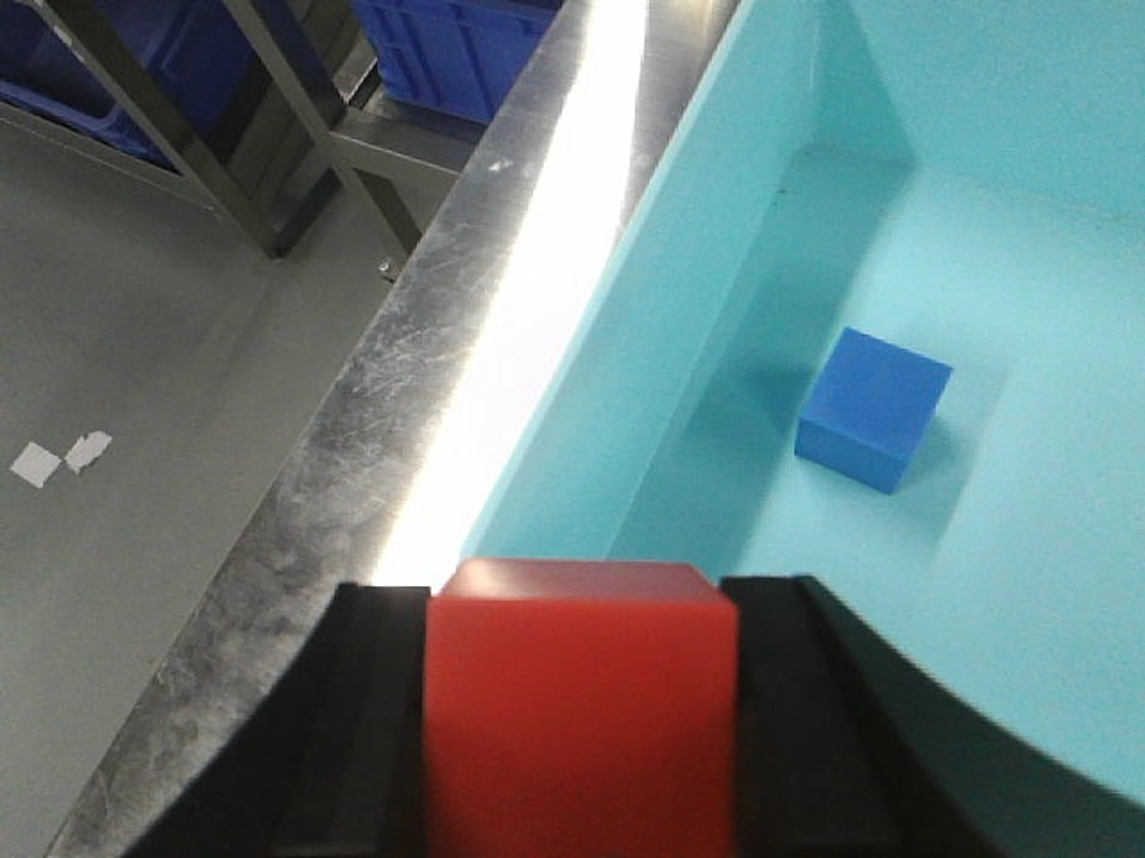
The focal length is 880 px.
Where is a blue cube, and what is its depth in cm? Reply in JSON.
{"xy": [872, 403], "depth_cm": 27.1}
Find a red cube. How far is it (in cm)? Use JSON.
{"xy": [582, 678], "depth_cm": 9.1}
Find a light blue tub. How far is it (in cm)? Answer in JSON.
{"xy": [907, 170], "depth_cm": 34.3}
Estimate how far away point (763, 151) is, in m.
0.312
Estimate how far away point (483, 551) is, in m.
0.208
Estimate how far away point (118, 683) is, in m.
1.095
